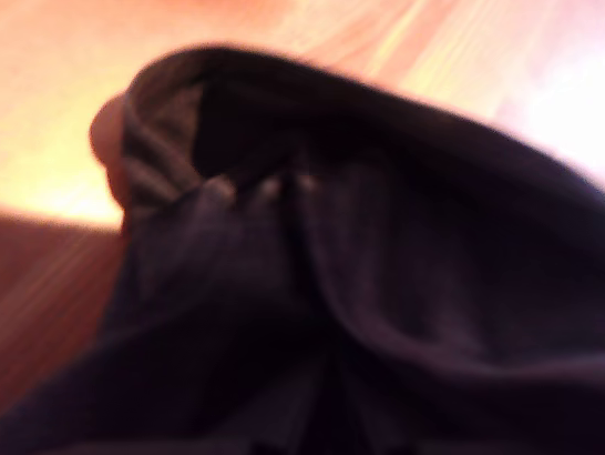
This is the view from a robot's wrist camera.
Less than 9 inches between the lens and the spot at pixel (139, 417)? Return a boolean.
true

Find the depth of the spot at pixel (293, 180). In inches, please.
4.9

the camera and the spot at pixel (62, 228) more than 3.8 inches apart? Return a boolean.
true

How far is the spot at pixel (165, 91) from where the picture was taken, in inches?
5.4

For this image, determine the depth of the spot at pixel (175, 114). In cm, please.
13.7

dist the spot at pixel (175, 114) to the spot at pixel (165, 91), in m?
0.006

